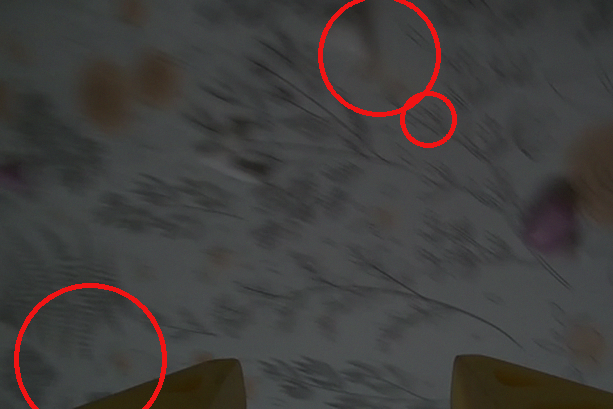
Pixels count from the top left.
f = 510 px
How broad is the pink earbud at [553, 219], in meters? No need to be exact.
about 0.02 m

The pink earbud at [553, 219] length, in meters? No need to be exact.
about 0.03 m

